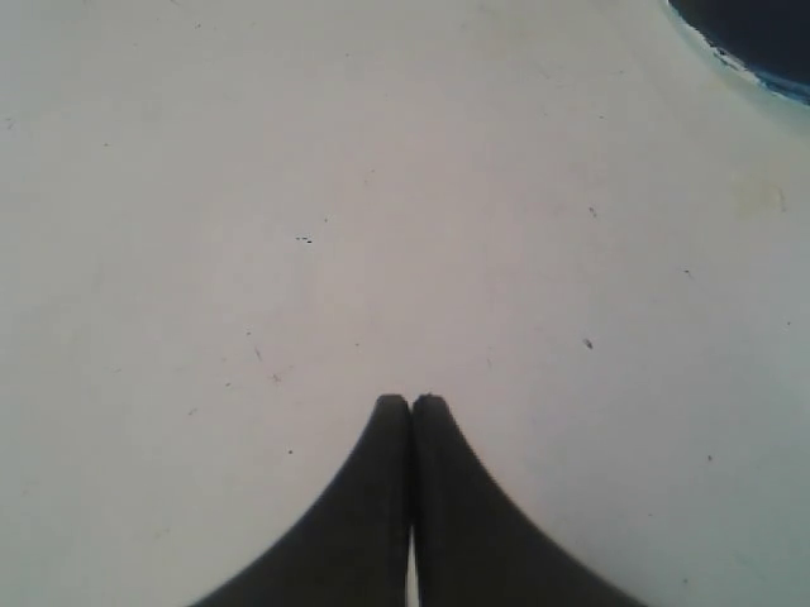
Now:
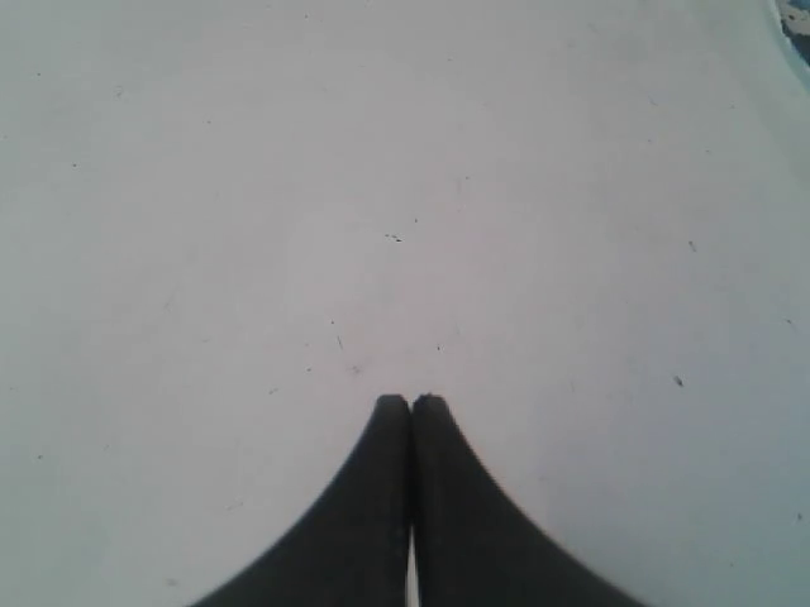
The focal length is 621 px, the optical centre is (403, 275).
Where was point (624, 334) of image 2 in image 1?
[535, 306]
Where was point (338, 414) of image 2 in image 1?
[262, 425]
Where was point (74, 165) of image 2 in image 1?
out of view
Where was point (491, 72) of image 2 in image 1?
[389, 63]
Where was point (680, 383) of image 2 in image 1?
[589, 345]
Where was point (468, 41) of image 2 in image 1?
[364, 34]
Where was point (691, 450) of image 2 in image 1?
[605, 409]
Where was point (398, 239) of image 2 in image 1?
[309, 241]
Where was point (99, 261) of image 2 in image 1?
[1, 303]
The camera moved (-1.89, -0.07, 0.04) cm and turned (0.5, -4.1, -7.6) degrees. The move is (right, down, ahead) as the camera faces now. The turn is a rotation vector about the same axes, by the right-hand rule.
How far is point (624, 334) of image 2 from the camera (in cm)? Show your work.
In image 1: (535, 306)
Lens distortion: small
Without the rotation = (535, 306) rotated by (-0.5, 4.1, 7.6) degrees = (576, 333)
Disparity in x = 576 − 624 = -48 px
Pixels from centre = 576 − 403 = 173 px
Depth = (focal length × move right − pixels from centre × move ahead) / disparity = (621 × (-1.89) − 173 × 0.04) / (-48) = (-1173.69 − 6.92) / (-48) = -1180.61 / (-48) = 24.6 cm
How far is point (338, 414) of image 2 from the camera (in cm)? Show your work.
In image 1: (262, 425)
Lens distortion: small
Without the rotation = (262, 425) rotated by (-0.5, 4.1, 7.6) degrees = (289, 412)
Disparity in x = 289 − 338 = -49 px
Pixels from centre = 289 − 403 = -114 px
Depth = (focal length × move right − pixels from centre × move ahead) / disparity = (621 × (-1.89) − (-114) × 0.04) / (-49) = (-1173.69 − (-4.56)) / (-49) = -1169.13 / (-49) = 23.9 cm
